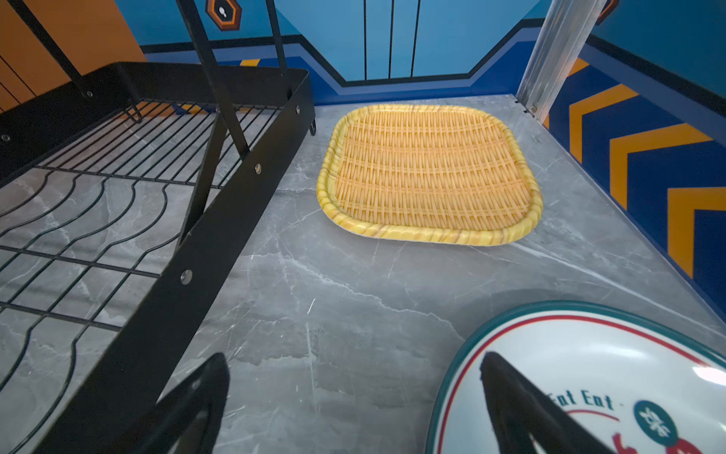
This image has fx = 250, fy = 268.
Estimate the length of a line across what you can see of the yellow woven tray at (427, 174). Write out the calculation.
Actual span ≈ 19.9 cm
Opposite edges: (322, 165), (536, 181)
Span in pixels = √((536 − 322)² + (181 − 165)²) = 215 px
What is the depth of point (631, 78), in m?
0.28
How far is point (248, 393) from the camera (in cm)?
16.0
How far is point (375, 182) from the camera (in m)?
0.26
